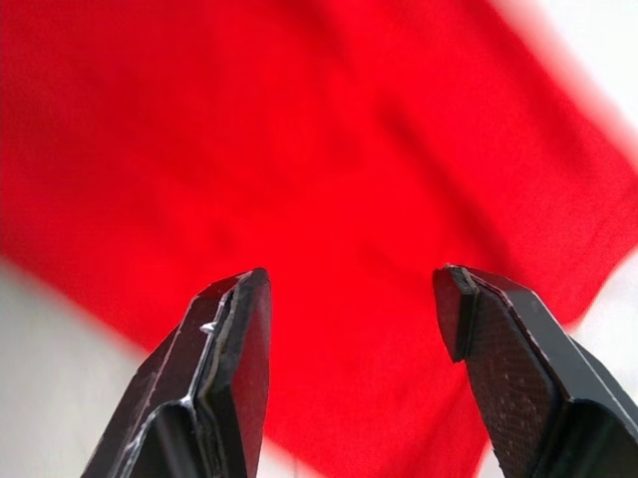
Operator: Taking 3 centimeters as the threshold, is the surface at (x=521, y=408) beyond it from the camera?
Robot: yes
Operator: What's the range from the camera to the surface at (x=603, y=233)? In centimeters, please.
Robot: around 17.8 centimeters
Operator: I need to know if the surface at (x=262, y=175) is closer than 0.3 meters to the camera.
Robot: yes
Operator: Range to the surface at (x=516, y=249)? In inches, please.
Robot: around 6.7 inches
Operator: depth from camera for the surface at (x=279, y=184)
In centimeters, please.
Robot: around 15.0 centimeters
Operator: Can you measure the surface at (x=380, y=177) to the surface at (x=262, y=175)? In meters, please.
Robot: around 0.048 meters
